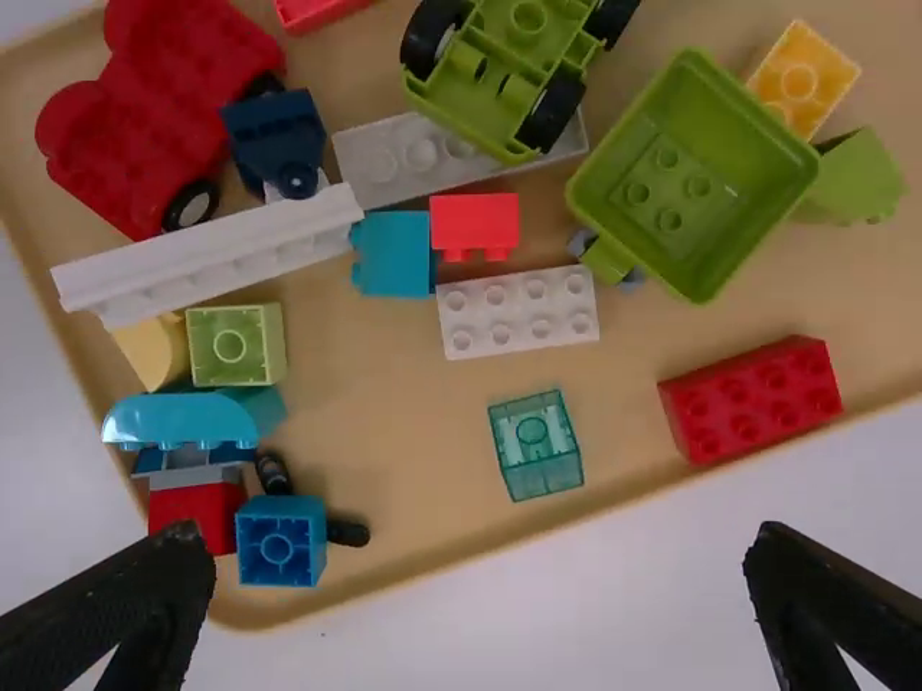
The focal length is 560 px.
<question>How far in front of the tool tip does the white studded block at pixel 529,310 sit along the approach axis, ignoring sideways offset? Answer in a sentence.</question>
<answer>Counting only the direction the gripper points, the white studded block at pixel 529,310 is ahead of the jaw tips by 14.3 centimetres.</answer>
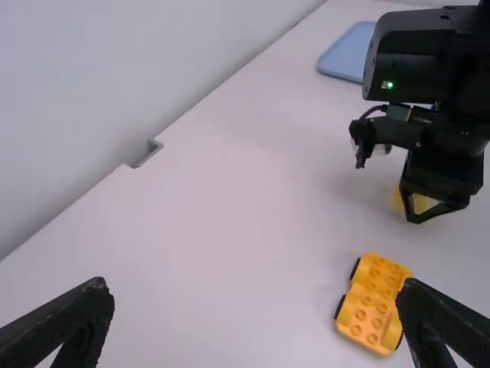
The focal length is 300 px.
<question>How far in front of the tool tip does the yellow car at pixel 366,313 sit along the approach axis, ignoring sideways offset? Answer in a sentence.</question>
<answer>Counting only the direction the gripper points, the yellow car at pixel 366,313 is ahead of the jaw tips by 13.4 centimetres.</answer>
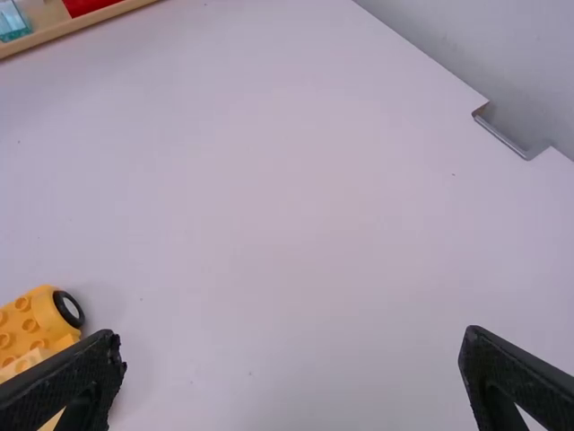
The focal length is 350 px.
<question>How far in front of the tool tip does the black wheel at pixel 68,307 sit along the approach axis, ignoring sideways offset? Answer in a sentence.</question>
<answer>Counting only the direction the gripper points, the black wheel at pixel 68,307 is ahead of the jaw tips by 10.7 centimetres.</answer>
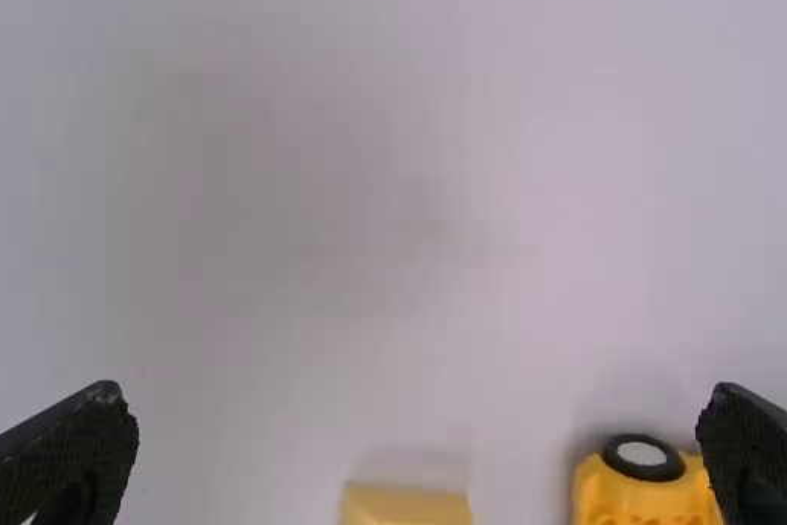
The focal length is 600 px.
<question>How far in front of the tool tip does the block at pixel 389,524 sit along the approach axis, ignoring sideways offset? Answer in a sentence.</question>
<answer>Counting only the direction the gripper points, the block at pixel 389,524 is ahead of the jaw tips by 6.7 centimetres.</answer>
